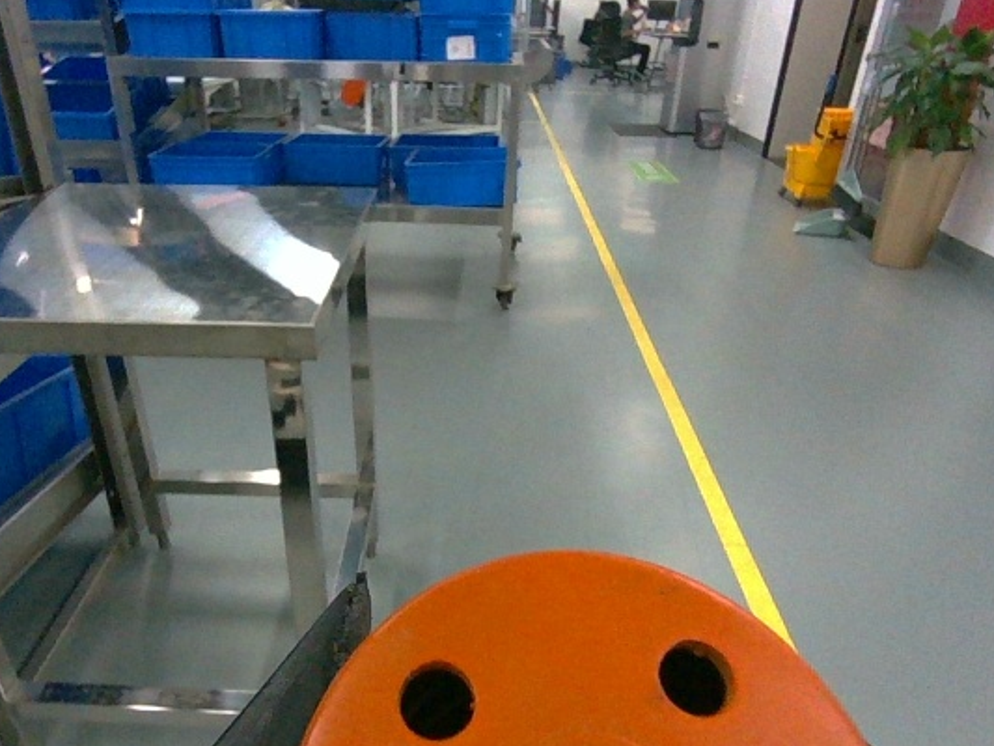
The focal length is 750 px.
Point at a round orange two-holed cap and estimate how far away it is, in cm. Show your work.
Location: (558, 711)
Edge pixels: (319, 711), (843, 711)
Span in the image = 843 - 319 = 524 px
Actual span ≈ 5.0 cm
Distance from the camera = focal length × actual span / span in the image = 750 × 5.0 / 524 = 7.2 cm
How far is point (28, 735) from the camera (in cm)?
113.9
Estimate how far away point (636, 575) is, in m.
0.070
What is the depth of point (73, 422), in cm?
159.0
